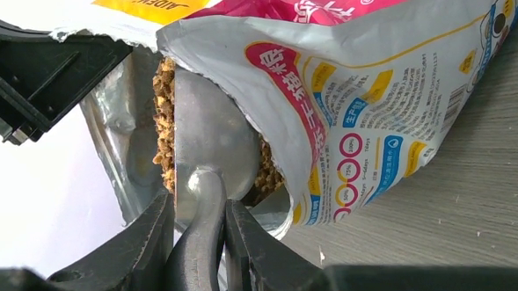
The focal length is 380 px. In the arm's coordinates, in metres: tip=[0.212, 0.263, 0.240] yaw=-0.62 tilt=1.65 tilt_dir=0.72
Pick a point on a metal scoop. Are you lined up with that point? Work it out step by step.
Metal scoop: pixel (215, 137)
Where the gripper would land, going straight down: (196, 207)
Error right in the picture ≈ 0.015 m
Error up in the picture ≈ 0.030 m
Picture right, in the arm's axes = (cos(yaw), sin(yaw)) = (cos(-0.62), sin(-0.62)) = (0.814, -0.581)
Picture up, in the arm's axes = (-sin(yaw), cos(yaw)) = (0.581, 0.814)
Move = error right × picture right + error up × picture up = 0.015 × (0.814, -0.581) + 0.030 × (0.581, 0.814) = (0.030, 0.016) m
Target = tip + move = (0.212, 0.263) + (0.030, 0.016) = (0.242, 0.279) m
Distance to move = √(0.030² + 0.016²) = 0.034 m
Lined up (within 0.02 m)? 0.034 ≥ 0.02, so no
